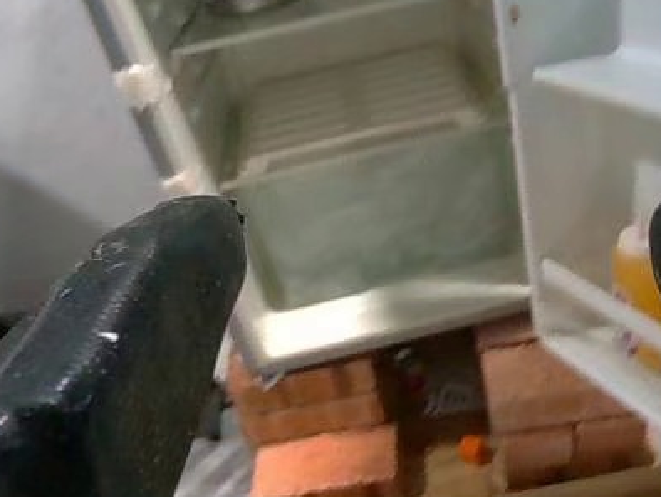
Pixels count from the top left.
hey which is further back, the surface at x=440, y=51 or the surface at x=556, y=388

The surface at x=440, y=51

what depth is the surface at x=287, y=363 at

94.1 cm

Can you tell how far the surface at x=430, y=39 is from the camera?

99.9 cm

Answer this for the image: the surface at x=391, y=150 closer to the camera than the surface at x=121, y=44? Return a boolean.

False

How far is the surface at x=133, y=387 from where the picture was taken?

7.0 cm

I want to know how far the surface at x=391, y=150 is from the surface at x=556, y=388.

36.7 cm

Between the surface at x=133, y=387 and the surface at x=287, y=363, how far is it?

88.3 cm

